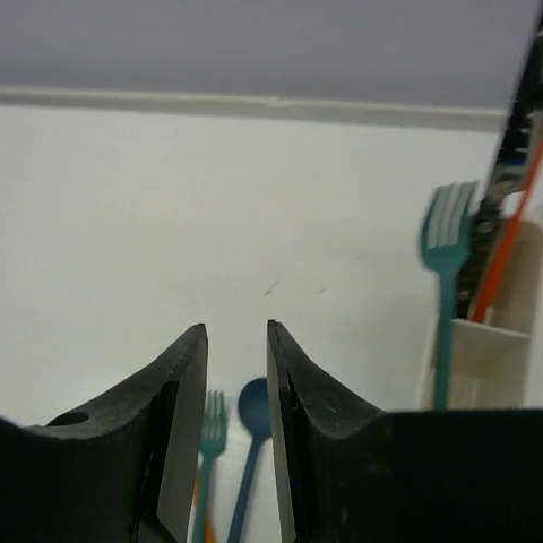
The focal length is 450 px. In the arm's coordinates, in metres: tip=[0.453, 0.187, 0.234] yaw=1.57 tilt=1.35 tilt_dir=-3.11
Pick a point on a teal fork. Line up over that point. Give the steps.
Teal fork: pixel (445, 242)
Where the gripper would land: (294, 426)
Error right in the image: about 0.091 m
Error up in the image: about 0.060 m
Image right, in the arm's axes = (cos(yaw), sin(yaw)) = (cos(1.57), sin(1.57)) = (0.001, 1.000)
Image up, in the arm's axes = (-sin(yaw), cos(yaw)) = (-1.000, 0.001)
Move = error right * image right + error up * image up = 0.091 * (0.001, 1.000) + 0.060 * (-1.000, 0.001) = (-0.060, 0.091) m
Target = tip + move = (0.453, 0.187) + (-0.060, 0.091) = (0.393, 0.278) m
Length of the move = sqrt((-0.060)^2 + 0.091^2) = 0.109 m
Already lined up (within 0.02 m)? 0.109 >= 0.02, so no
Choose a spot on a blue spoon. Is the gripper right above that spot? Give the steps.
Blue spoon: pixel (253, 410)
Where the gripper would land: (294, 426)
Error right in the image: about -0.028 m
Error up in the image: about 0.011 m
Image right, in the arm's axes = (cos(yaw), sin(yaw)) = (cos(1.57), sin(1.57)) = (0.001, 1.000)
Image up, in the arm's axes = (-sin(yaw), cos(yaw)) = (-1.000, 0.001)
Move = error right * image right + error up * image up = -0.028 * (0.001, 1.000) + 0.011 * (-1.000, 0.001) = (-0.011, -0.028) m
Target = tip + move = (0.453, 0.187) + (-0.011, -0.028) = (0.442, 0.159) m
Length of the move = sqrt((-0.011)^2 + (-0.028)^2) = 0.030 m
Lined up (within 0.02 m)? 0.030 >= 0.02, so no
